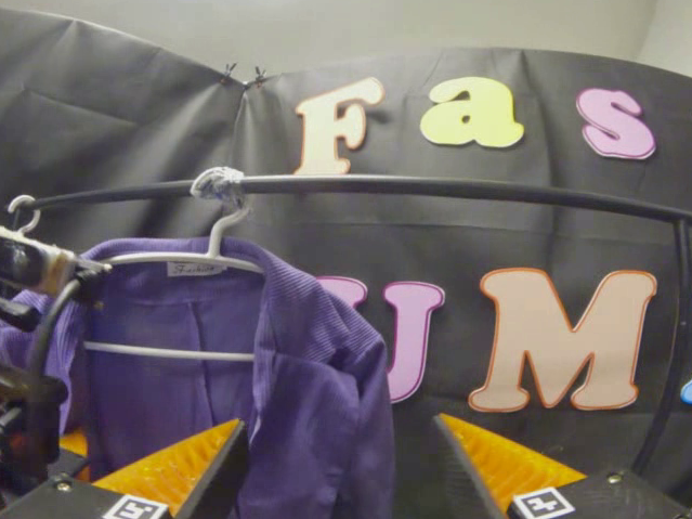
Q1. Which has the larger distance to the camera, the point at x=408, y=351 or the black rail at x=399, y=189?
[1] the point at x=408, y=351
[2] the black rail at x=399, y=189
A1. 1

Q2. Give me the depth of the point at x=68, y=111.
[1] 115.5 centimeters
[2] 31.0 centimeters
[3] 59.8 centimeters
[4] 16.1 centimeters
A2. 3

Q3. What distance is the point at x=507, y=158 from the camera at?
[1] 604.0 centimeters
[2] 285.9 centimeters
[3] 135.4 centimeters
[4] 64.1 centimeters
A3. 4

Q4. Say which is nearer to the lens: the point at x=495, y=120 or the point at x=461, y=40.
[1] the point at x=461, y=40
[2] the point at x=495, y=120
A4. 2

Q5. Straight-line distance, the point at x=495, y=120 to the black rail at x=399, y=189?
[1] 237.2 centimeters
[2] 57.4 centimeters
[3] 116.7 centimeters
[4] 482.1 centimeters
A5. 2

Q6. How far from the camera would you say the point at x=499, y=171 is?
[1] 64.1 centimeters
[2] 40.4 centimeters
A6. 1

